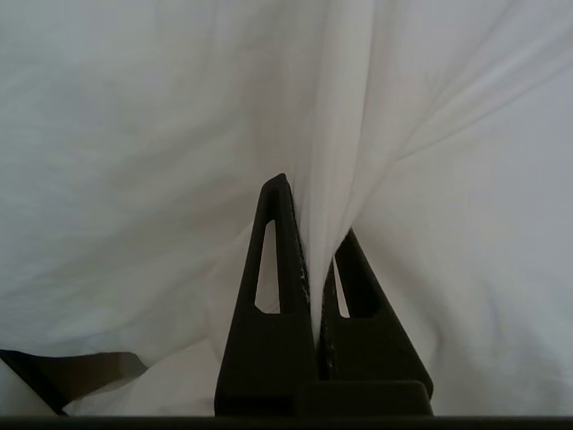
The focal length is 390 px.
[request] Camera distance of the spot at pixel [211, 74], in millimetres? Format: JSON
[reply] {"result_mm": 149}
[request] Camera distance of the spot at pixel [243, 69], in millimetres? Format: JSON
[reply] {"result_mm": 148}
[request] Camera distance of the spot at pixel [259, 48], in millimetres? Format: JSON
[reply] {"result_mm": 146}
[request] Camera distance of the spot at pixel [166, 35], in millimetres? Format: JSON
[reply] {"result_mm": 144}
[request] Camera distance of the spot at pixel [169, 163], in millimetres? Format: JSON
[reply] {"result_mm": 157}
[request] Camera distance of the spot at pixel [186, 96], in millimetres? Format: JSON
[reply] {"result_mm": 150}
